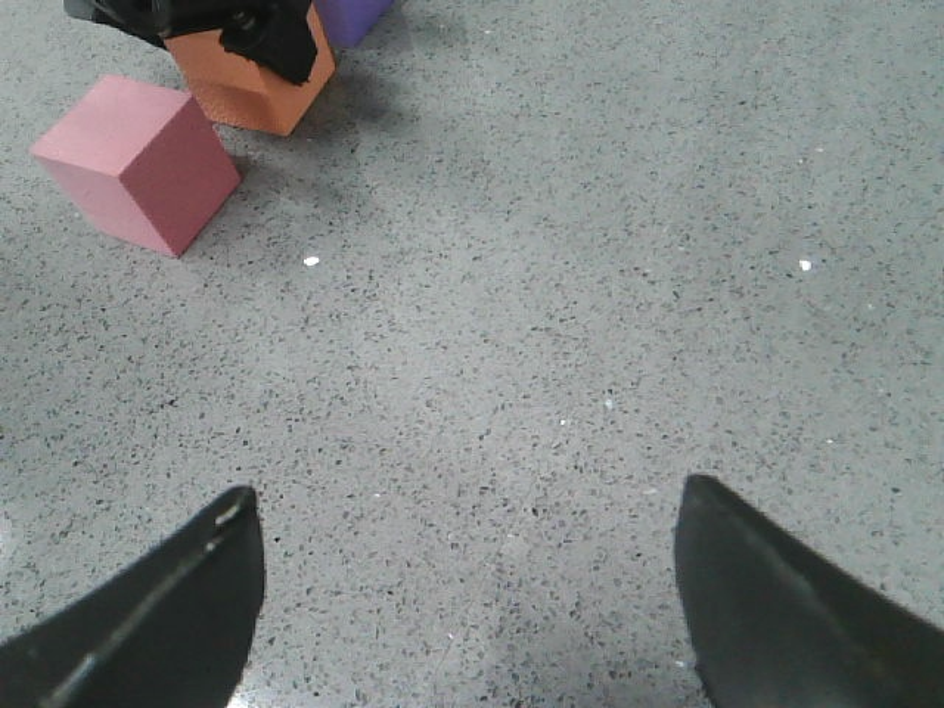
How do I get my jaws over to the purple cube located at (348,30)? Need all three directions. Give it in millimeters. Left by 79 millimetres; up by 90 millimetres; forward by 388 millimetres
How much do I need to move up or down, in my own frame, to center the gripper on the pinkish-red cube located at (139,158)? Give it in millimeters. Up by 29 millimetres
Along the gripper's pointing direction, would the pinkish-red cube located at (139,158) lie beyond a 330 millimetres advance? No
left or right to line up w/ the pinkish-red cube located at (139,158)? Left
